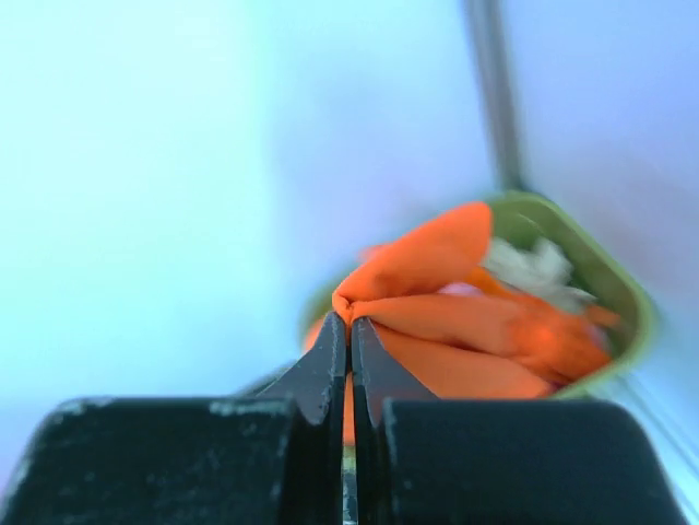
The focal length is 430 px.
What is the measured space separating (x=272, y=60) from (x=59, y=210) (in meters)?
0.26

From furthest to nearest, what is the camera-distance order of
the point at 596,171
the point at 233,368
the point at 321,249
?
the point at 233,368, the point at 321,249, the point at 596,171

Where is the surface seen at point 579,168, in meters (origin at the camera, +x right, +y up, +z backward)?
(0.233, 0.101, -0.438)

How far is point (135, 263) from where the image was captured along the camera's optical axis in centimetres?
50.4

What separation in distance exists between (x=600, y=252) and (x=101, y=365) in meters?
0.68

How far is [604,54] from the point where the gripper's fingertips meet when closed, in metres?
0.30

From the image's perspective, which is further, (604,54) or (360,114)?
(360,114)

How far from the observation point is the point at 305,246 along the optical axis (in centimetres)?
57.9

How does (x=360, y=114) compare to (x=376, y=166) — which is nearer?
(x=360, y=114)

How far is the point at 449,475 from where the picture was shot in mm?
31

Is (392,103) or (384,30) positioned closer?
(384,30)

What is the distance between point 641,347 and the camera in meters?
0.43

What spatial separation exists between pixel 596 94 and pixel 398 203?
278mm

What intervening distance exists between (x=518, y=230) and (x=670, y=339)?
0.750ft

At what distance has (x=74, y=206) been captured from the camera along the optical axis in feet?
1.40

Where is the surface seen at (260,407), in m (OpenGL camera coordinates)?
(-0.007, -0.011, -0.034)

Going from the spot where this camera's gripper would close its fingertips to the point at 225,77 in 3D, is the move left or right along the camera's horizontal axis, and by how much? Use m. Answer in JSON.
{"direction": "left", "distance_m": 0.115}

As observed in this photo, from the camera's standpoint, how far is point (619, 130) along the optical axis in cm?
34.3

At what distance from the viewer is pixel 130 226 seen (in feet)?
1.53

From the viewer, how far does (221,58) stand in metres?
0.38

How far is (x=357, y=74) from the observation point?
1.407 feet

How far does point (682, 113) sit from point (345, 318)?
282 mm

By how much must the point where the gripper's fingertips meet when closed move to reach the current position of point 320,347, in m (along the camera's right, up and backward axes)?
(-0.007, -0.001, 0.039)

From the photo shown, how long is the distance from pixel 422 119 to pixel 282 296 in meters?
0.32

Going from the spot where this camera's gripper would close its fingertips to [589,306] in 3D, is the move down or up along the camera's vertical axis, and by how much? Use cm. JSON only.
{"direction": "down", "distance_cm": 3.2}

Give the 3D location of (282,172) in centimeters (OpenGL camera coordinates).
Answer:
(-8.1, 10.7, -48.2)

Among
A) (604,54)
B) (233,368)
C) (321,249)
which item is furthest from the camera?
(233,368)
